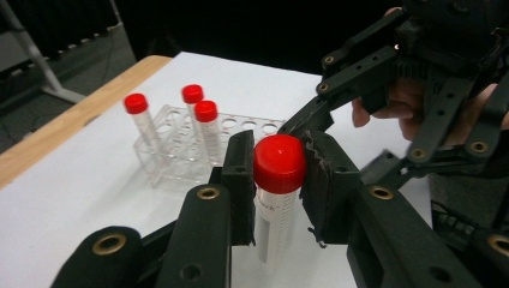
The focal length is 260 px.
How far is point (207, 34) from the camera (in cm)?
123.7
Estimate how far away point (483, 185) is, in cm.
107.5
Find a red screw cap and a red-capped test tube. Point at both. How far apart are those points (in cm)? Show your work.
Red screw cap: at (280, 159), depth ≈ 8.5 cm
Red-capped test tube: at (205, 108), depth ≈ 23.2 cm
Offset across the image ≈ 6.3 cm
Depth offset = 23.2 - 8.5 = 14.7 cm
Total distance = √(offset across the image² + depth offset²) = √(6.3² + 14.7²) = 16.0 cm
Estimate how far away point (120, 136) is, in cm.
40.1
